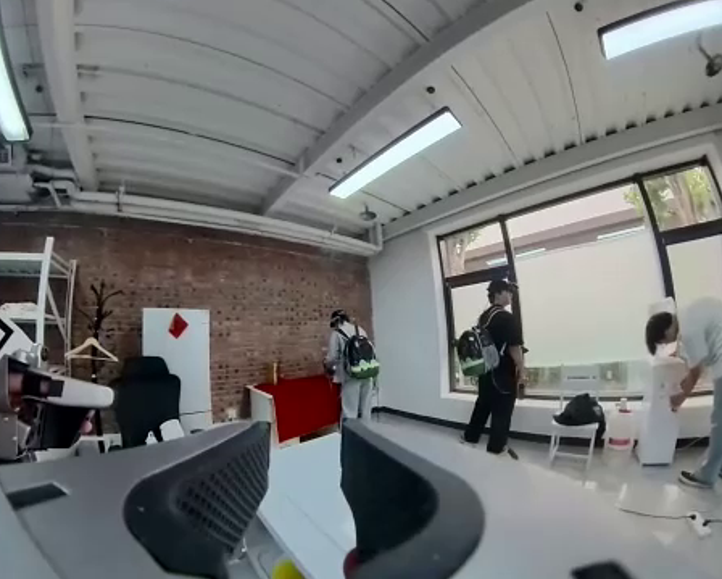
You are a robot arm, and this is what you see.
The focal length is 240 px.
camera to the spot at (427, 279) distance pls
(in m)
Answer:
3.45 m
Report the depth value at the spot at (294, 281). (in m)
Answer:
3.13 m
Which sits in front relative to the camera, the spot at (463, 305) or the spot at (368, 407)?
Answer:
the spot at (368, 407)
Compute the depth of the spot at (311, 158) in camera coordinates. (in m)
Answer:
1.99 m
Tell me the distance from the camera to the spot at (195, 304). (in m)
Answer:
2.22 m
How far back from the lens is the spot at (468, 233)? (in m)
Answer:
3.33 m
